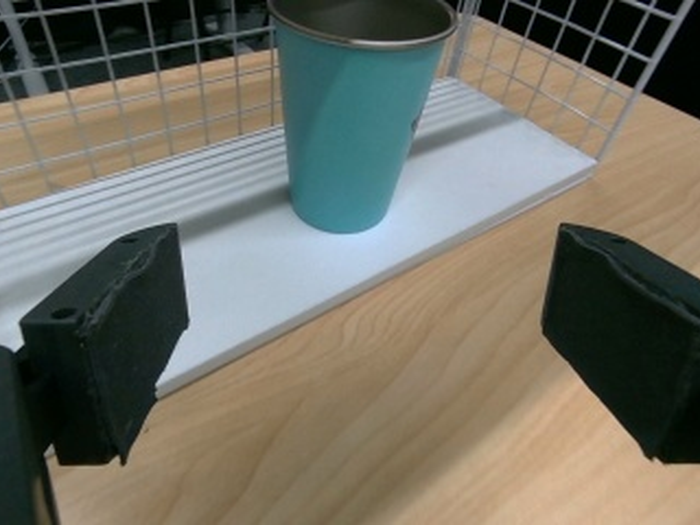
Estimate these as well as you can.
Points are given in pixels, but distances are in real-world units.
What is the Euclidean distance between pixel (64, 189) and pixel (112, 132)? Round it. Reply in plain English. I get 0.08 m.
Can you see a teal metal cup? Yes.
